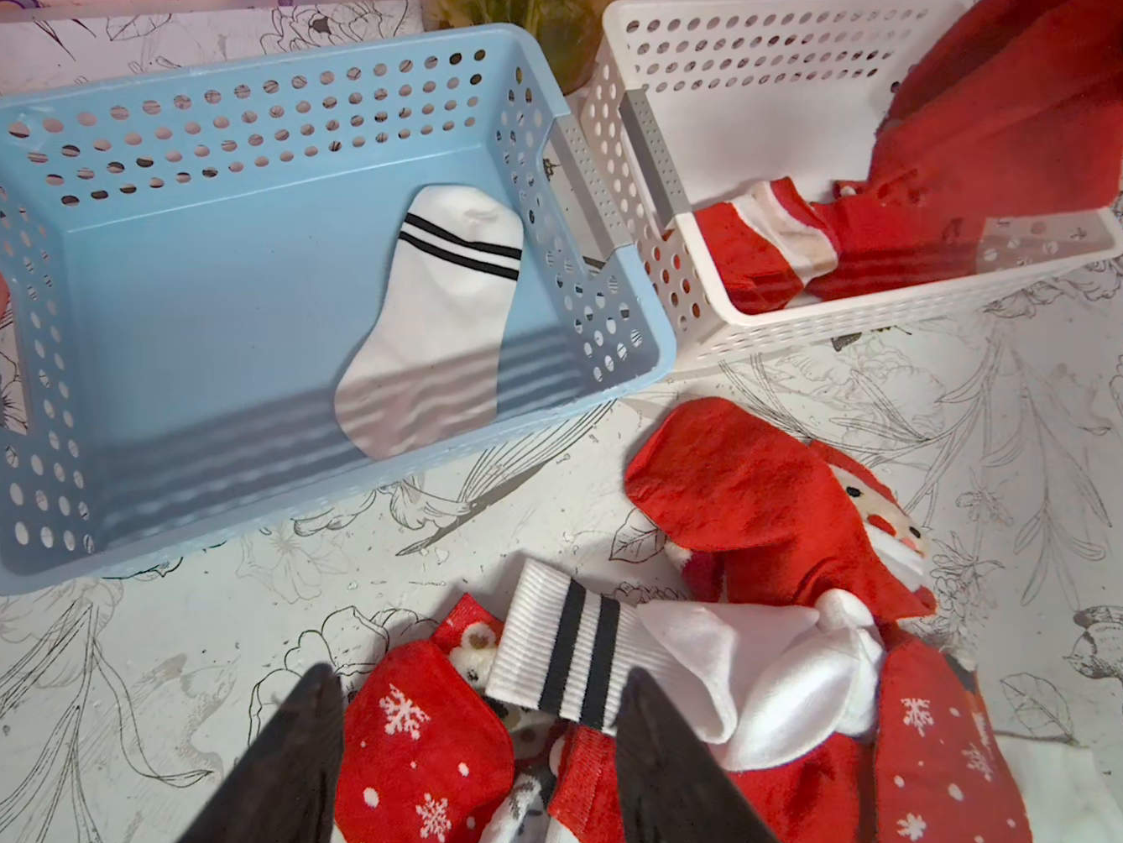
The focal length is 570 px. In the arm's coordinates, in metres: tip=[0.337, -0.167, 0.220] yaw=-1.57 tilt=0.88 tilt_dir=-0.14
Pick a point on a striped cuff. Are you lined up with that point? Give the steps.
Striped cuff: at (564, 654)
Spot straight below the gripper: (415, 658)
Offset right in the picture: about 0.067 m
Offset up in the picture: about 0.002 m
Picture right, in the arm's axes = (cos(yaw), sin(yaw)) = (cos(-1.57), sin(-1.57)) = (0.001, -1.000)
Picture up, in the arm's axes = (-sin(yaw), cos(yaw)) = (1.000, 0.001)
Move = offset right * picture right + offset up * picture up = 0.067 * (0.001, -1.000) + 0.002 * (1.000, 0.001) = (0.002, -0.067) m
New position = tip + move = (0.337, -0.167) + (0.002, -0.067) = (0.339, -0.234) m
Length of the move = sqrt(0.002^2 + (-0.067)^2) = 0.067 m
Lined up (within 0.02 m)? 0.067 >= 0.02, so no
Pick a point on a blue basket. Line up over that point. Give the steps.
Blue basket: at (228, 71)
Spot straight below the gripper: (415, 658)
Offset right in the picture: about -0.110 m
Offset up in the picture: about 0.254 m
Picture right, in the arm's axes = (cos(yaw), sin(yaw)) = (cos(-1.57), sin(-1.57)) = (0.001, -1.000)
Picture up, in the arm's axes = (-sin(yaw), cos(yaw)) = (1.000, 0.001)
Move = offset right * picture right + offset up * picture up = -0.110 * (0.001, -1.000) + 0.254 * (1.000, 0.001) = (0.254, 0.110) m
New position = tip + move = (0.337, -0.167) + (0.254, 0.110) = (0.591, -0.057) m
Length of the move = sqrt(0.254^2 + 0.110^2) = 0.277 m
Lined up to begin with (within 0.02 m)? 0.277 >= 0.02, so no
